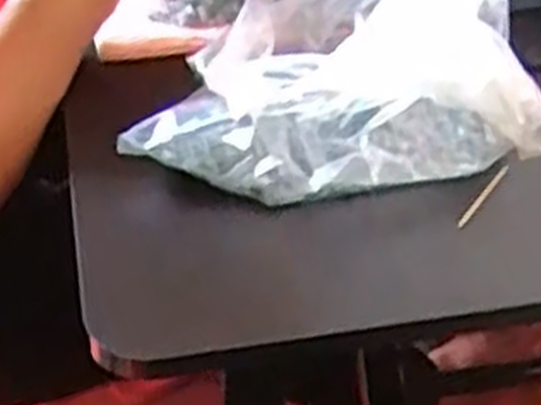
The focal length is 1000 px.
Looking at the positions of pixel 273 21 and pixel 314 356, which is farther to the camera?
pixel 273 21

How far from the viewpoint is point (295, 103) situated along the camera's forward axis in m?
0.502

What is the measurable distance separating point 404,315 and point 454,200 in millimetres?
92

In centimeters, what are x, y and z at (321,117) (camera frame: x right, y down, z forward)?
(2.5, -4.3, 50.5)

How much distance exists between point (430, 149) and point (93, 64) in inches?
8.51

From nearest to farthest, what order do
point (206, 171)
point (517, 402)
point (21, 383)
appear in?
point (206, 171) → point (517, 402) → point (21, 383)

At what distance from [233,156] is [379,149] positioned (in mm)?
76

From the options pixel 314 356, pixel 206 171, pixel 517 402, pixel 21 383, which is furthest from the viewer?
pixel 21 383

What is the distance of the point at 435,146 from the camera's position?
54.3 cm

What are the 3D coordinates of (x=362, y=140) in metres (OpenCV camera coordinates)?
(0.047, -0.032, 0.513)

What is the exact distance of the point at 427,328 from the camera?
0.478 meters

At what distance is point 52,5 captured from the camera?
56.2 centimetres

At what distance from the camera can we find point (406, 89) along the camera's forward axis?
1.614 ft

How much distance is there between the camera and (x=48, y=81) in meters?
0.571

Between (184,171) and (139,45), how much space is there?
133 mm

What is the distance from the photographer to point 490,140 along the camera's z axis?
546 mm

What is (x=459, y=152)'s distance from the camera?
21.48 inches

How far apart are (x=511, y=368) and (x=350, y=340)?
8.83 inches

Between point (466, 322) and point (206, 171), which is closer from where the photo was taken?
point (466, 322)

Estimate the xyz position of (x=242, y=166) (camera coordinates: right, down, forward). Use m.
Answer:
(-0.015, -0.019, 0.520)

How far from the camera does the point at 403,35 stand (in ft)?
1.619

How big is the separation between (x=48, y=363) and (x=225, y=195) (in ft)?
0.874

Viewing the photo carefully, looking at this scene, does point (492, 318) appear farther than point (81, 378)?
No
